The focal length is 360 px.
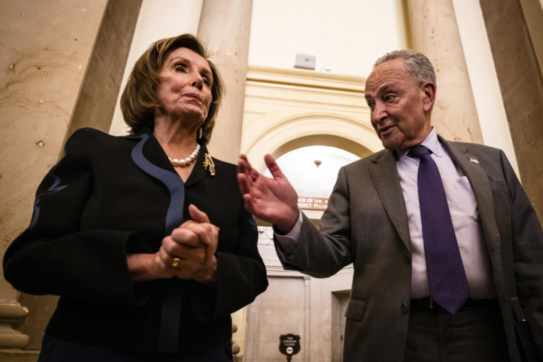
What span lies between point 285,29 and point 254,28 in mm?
420

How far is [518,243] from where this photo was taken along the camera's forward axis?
1.52m

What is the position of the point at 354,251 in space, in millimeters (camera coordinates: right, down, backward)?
(376, 317, -1601)

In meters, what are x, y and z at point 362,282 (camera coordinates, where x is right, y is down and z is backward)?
(0.38, 0.43, -1.49)

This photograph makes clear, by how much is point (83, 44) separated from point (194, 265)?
1.95 meters

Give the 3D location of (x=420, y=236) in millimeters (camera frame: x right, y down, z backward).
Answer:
(619, 231, -1472)

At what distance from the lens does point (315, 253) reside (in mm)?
1367

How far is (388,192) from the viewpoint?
1.60 m

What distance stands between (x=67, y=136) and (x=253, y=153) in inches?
94.5

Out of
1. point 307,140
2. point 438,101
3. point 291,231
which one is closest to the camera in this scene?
point 291,231

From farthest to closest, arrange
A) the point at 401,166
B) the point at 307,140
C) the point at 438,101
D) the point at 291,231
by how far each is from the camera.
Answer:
1. the point at 307,140
2. the point at 438,101
3. the point at 401,166
4. the point at 291,231

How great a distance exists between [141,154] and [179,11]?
10.5 feet

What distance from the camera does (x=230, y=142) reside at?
321 centimetres

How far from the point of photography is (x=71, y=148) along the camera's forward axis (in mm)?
1058

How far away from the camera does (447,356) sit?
1243 millimetres

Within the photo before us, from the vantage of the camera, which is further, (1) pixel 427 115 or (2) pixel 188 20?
(2) pixel 188 20

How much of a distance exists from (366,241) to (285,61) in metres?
3.63

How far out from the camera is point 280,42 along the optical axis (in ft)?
15.4

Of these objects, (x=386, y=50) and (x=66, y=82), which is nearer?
(x=66, y=82)

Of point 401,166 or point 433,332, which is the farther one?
point 401,166

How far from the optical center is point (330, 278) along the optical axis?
10.5 m

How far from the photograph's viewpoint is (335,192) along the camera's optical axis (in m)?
1.78

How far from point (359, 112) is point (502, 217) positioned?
330cm
